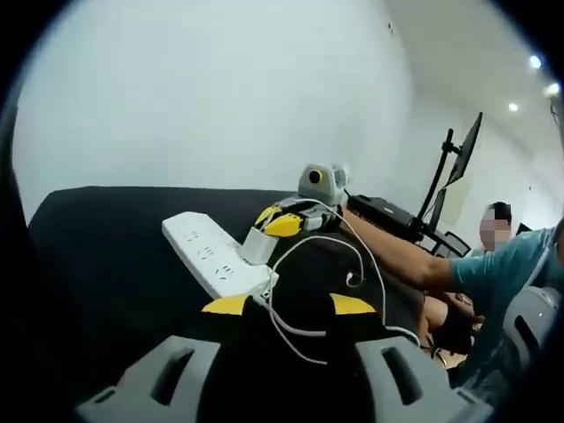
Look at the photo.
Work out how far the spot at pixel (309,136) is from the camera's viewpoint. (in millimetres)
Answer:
797 millimetres
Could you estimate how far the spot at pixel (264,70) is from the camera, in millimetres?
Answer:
494 millimetres
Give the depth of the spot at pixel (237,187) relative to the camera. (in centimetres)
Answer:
67.1 centimetres
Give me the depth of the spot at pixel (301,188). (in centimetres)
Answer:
34.4 centimetres
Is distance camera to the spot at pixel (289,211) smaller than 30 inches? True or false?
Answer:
true
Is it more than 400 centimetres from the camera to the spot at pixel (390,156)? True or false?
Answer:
false
